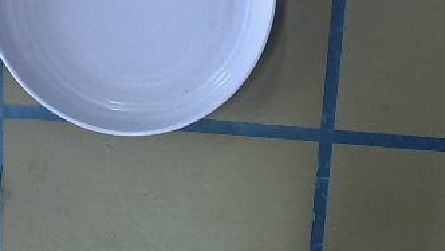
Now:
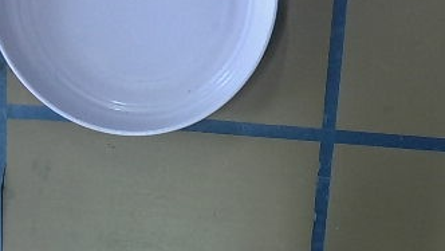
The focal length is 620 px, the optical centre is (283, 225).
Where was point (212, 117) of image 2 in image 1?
[210, 117]
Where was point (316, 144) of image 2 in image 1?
[315, 144]
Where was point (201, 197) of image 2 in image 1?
[199, 198]
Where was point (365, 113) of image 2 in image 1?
[364, 113]
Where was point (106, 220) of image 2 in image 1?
[104, 221]
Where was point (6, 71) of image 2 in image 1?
[2, 71]
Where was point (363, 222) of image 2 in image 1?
[362, 222]
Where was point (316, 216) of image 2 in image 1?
[315, 217]
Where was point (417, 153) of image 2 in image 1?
[416, 153]
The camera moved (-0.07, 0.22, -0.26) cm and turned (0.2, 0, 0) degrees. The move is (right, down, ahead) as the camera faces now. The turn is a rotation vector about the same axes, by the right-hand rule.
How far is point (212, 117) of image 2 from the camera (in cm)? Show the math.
Match in image 1: (210, 117)
Lens distortion: small
Without the rotation = (210, 117) rotated by (-0.2, 0, 0) degrees = (210, 119)
Parallax in x = 210 − 212 = -2 px, too small to triangulate
Estimated depth ≈ 45.1 cm
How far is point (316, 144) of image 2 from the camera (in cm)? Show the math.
Match in image 1: (315, 144)
Lens distortion: small
Without the rotation = (315, 144) rotated by (-0.2, 0, 0) degrees = (315, 146)
Parallax in y = 146 − 144 = 2 px, too small to triangulate
Estimated depth ≈ 45.4 cm
